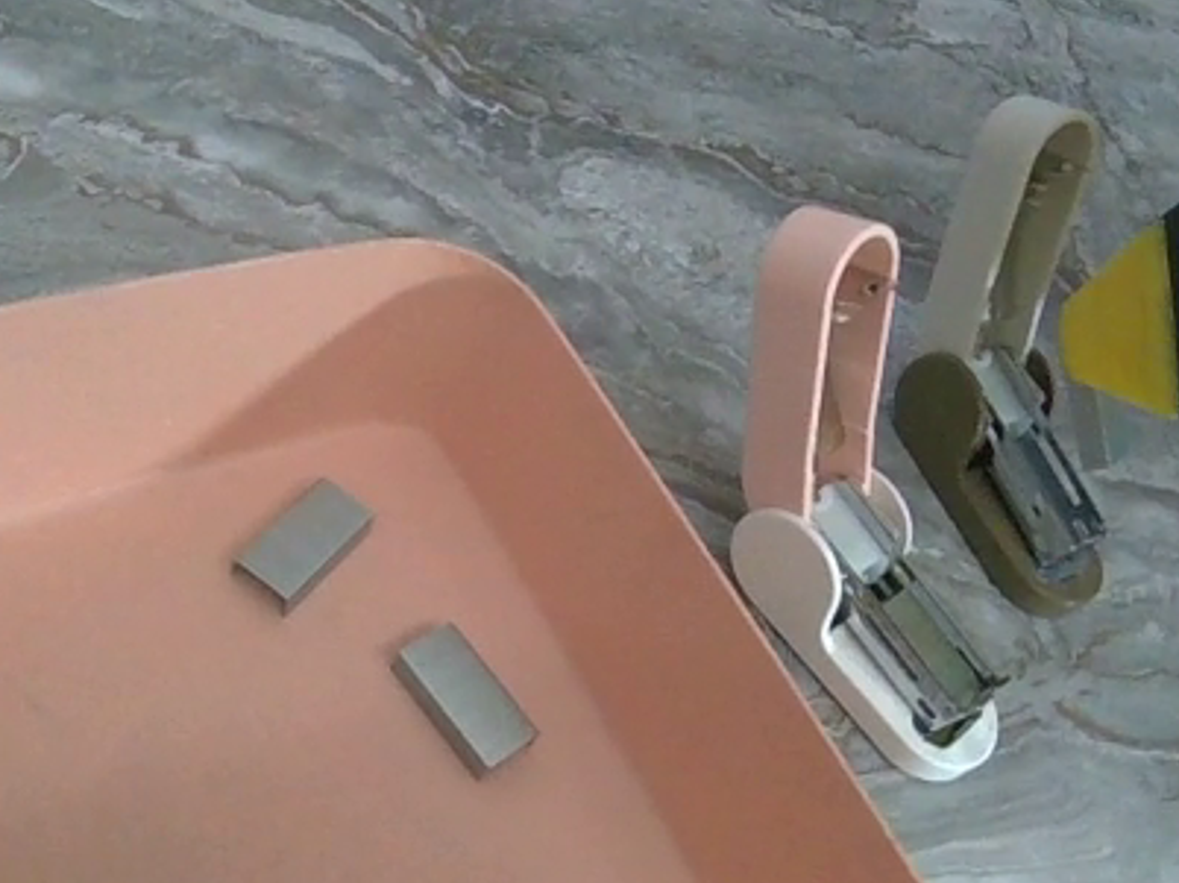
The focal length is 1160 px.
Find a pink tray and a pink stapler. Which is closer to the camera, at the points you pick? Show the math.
Pink tray: pixel (39, 740), depth ≈ 18.0 cm
Pink stapler: pixel (822, 541), depth ≈ 21.8 cm
Compare the depths: 18.0 < 21.8
Answer: pink tray
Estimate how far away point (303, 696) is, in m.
0.197
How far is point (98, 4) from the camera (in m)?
0.268
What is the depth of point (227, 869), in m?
0.179
